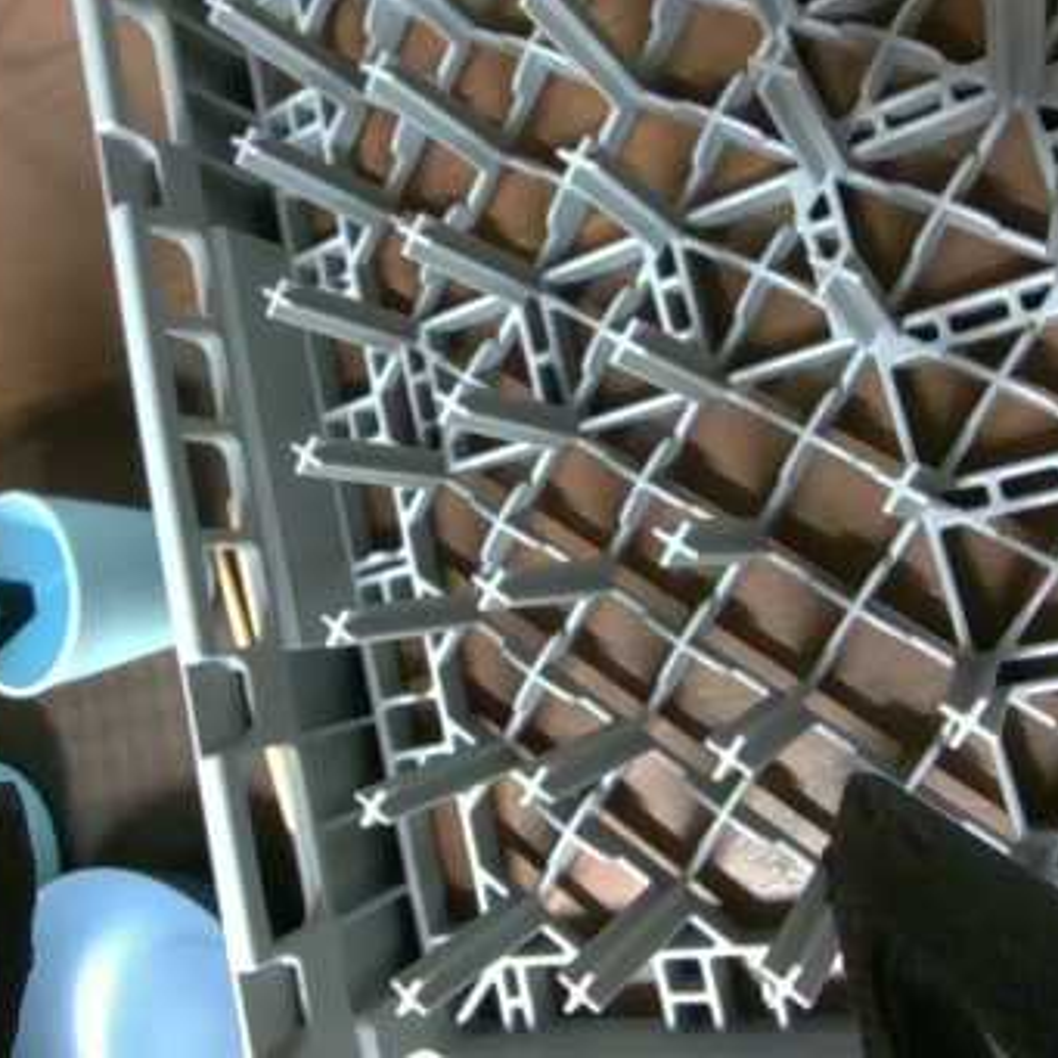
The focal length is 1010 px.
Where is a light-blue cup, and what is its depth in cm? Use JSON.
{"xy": [72, 547], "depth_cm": 36.9}
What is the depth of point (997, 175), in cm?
28.7
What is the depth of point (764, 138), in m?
0.317
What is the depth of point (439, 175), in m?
0.387
